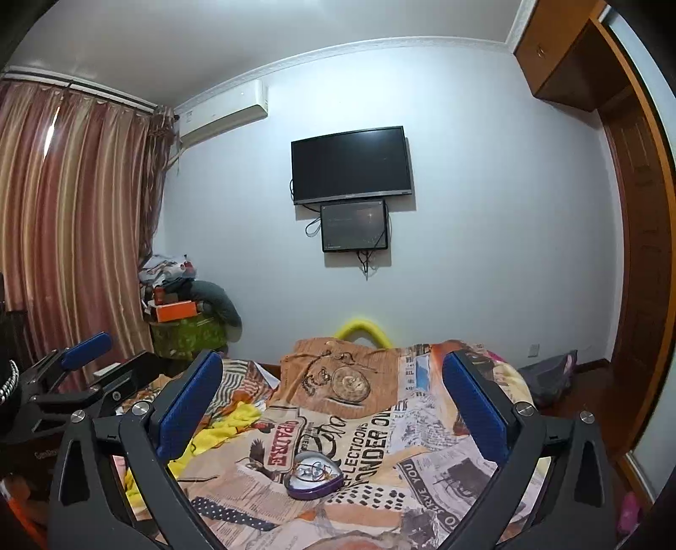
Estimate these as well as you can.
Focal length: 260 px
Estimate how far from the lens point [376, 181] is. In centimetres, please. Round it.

about 144 cm

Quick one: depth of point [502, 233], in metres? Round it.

about 1.33 m

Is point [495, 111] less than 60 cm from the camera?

no

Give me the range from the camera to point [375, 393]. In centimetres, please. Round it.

about 76 cm

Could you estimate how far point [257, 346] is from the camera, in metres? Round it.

about 1.88 m

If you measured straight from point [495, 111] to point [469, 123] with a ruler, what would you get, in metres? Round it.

about 0.25 m

